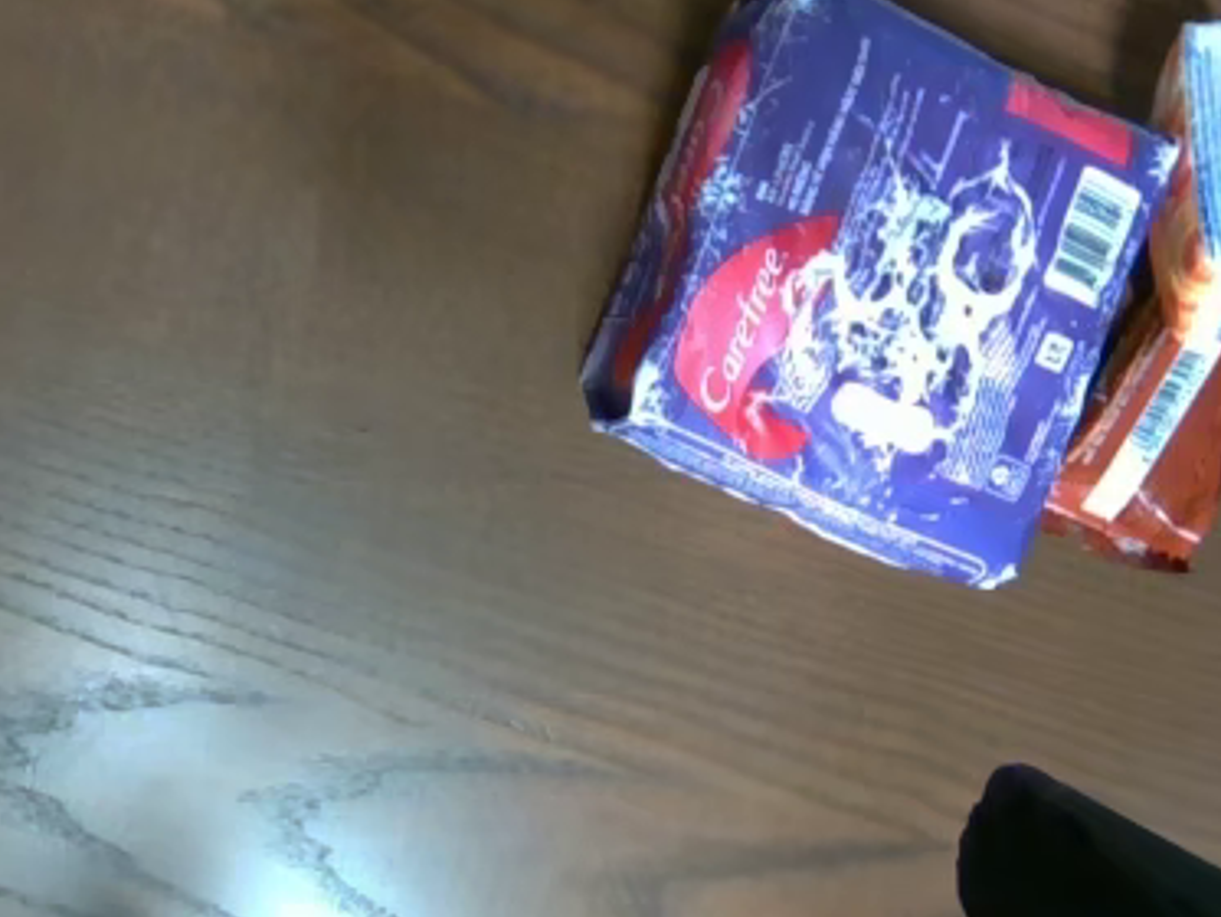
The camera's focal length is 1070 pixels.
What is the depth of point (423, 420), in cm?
30.8
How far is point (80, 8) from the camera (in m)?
0.28
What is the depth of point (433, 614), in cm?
31.5
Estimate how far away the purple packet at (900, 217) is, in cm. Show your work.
Physical size: about 12.3 cm
Opposite edges: (784, 511), (967, 48)
Apparent size = sqrt((967 - 784)^2 + (511 - 48)^2) = 498 px
Depth = focal length * physical size / apparent size = 1070 * 12.3 / 498 = 26.4 cm
